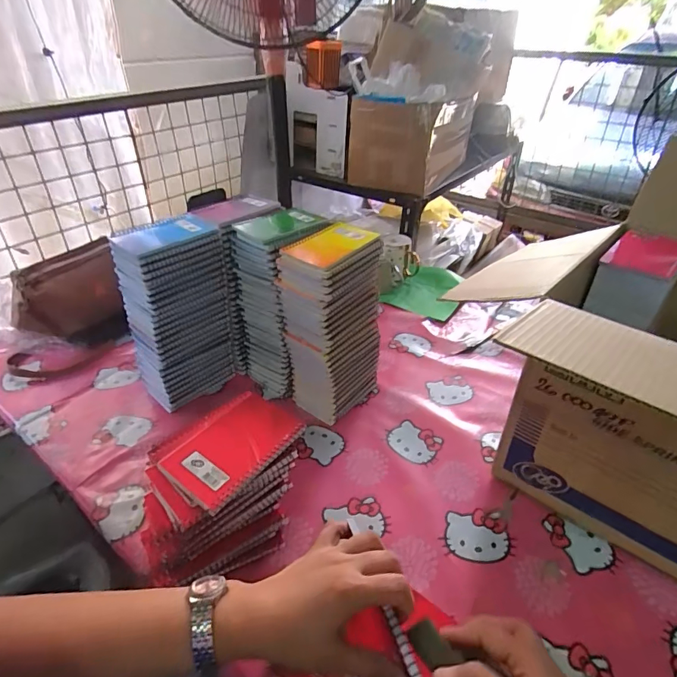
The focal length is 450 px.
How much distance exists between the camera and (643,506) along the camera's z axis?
51.3 centimetres

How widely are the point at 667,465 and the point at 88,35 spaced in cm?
230.3

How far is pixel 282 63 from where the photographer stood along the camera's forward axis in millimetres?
914

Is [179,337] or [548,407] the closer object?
[548,407]

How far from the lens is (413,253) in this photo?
1108mm

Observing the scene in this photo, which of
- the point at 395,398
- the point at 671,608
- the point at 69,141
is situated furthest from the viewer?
the point at 69,141

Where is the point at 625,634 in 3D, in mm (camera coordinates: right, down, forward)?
(310, 320, 487)

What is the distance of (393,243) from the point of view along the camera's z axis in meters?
1.101

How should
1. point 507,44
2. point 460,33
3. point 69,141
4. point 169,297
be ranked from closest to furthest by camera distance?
point 169,297 < point 69,141 < point 460,33 < point 507,44

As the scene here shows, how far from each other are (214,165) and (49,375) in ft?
2.322

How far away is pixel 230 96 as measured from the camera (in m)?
1.212

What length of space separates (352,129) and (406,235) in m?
0.308

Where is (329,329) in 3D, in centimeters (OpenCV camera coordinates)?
(-1.2, -1.2, 63.8)

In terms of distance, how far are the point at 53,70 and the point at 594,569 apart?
2.141 meters

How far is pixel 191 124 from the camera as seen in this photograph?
115.0cm

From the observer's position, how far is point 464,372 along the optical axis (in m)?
0.845

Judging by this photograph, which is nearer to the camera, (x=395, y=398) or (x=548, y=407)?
(x=548, y=407)

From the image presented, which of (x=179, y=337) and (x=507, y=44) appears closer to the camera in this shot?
(x=179, y=337)

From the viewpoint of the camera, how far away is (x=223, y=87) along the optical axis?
3.910ft

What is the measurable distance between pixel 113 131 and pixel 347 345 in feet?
2.506

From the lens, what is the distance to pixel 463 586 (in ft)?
1.749

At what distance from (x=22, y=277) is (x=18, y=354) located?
145 mm

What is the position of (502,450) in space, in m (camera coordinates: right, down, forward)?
(0.227, 0.154, 0.624)
